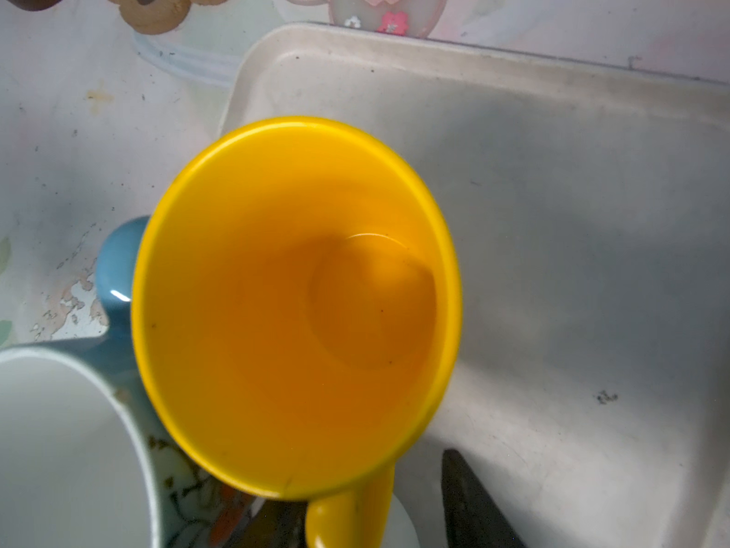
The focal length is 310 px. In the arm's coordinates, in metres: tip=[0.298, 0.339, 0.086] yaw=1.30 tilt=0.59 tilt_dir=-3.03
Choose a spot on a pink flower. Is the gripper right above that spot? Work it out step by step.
Pink flower: pixel (394, 21)
Where the gripper would land: (369, 467)
Gap right in the image ≈ -0.001 m
Gap up in the image ≈ 0.194 m
Image right, in the arm's axes = (cos(yaw), sin(yaw)) = (cos(1.30), sin(1.30)) = (0.267, 0.964)
Image up, in the arm's axes = (-sin(yaw), cos(yaw)) = (-0.964, 0.267)
Move = gap right × image right + gap up × image up = -0.001 × (0.267, 0.964) + 0.194 × (-0.964, 0.267) = (-0.187, 0.051) m
New position = tip + move = (0.298, 0.339) + (-0.187, 0.051) = (0.111, 0.390) m
Distance to move = √((-0.187)² + 0.051²) = 0.194 m
Lined up (within 0.02 m)? 0.194 ≥ 0.02, so no
